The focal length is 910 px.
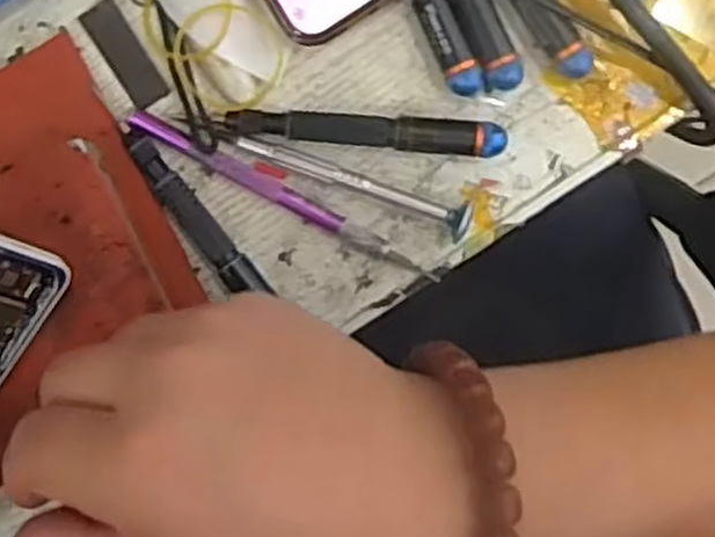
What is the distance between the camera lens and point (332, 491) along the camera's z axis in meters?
0.249

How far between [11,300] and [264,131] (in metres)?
0.116

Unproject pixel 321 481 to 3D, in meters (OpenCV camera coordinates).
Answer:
(-0.011, 0.056, 0.248)

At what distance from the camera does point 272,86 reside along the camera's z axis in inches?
14.01

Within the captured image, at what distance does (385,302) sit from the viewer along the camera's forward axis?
1.200 ft

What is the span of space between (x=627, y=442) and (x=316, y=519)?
96 millimetres

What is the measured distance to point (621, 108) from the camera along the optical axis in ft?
1.188

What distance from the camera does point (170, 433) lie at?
23.6 centimetres

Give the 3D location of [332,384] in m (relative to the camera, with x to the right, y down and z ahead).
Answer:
(-0.008, 0.032, 0.258)

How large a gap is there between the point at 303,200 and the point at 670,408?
14.5 cm

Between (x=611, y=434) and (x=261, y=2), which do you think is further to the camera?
(x=261, y=2)

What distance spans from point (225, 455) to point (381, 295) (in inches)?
5.45

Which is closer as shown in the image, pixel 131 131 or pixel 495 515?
pixel 495 515

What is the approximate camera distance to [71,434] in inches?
9.75

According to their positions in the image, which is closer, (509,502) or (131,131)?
(509,502)

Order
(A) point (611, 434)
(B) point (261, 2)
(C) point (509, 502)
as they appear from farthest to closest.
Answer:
(B) point (261, 2)
(A) point (611, 434)
(C) point (509, 502)

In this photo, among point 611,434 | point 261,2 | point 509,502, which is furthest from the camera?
point 261,2

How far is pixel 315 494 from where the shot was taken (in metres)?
0.248

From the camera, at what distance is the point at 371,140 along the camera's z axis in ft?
1.151

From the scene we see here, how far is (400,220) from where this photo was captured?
36.3 cm

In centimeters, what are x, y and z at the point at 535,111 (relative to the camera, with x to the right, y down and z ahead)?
(6.7, -6.1, 36.1)

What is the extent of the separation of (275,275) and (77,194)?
0.085 metres

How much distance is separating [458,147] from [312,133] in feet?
0.182
